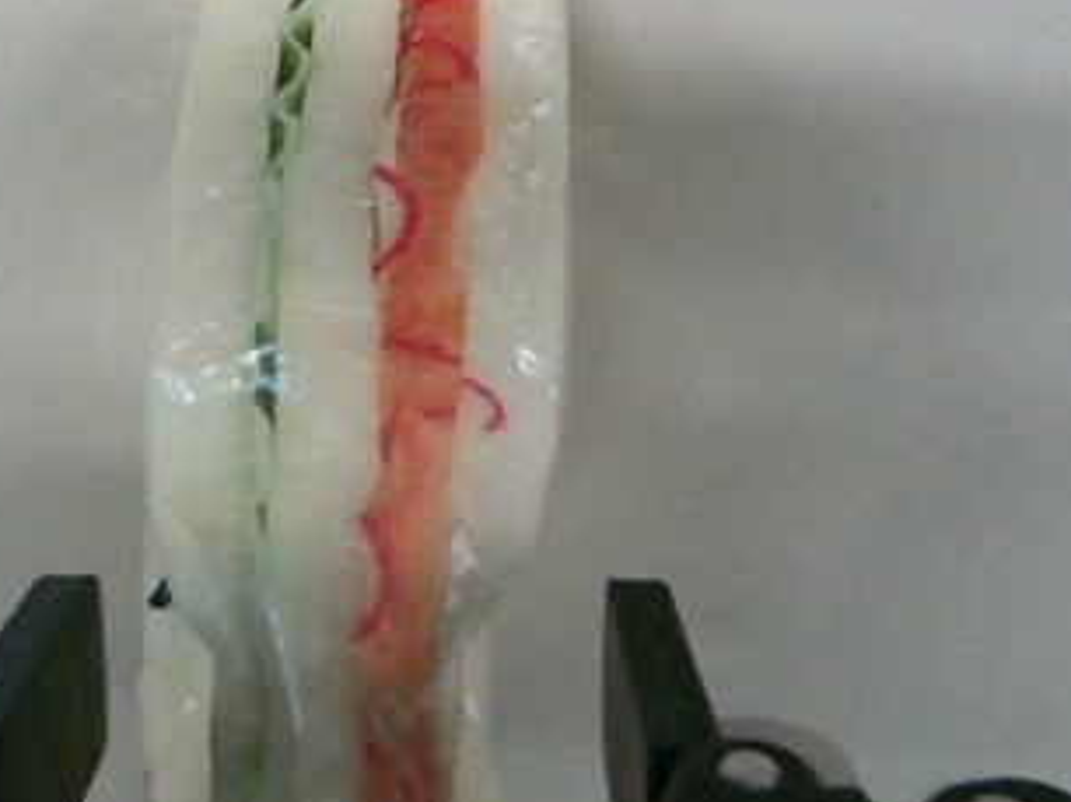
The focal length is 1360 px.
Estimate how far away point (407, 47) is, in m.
0.171
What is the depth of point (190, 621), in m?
0.146
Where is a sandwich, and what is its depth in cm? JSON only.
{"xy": [362, 393], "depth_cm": 15.2}
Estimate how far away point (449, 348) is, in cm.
15.4
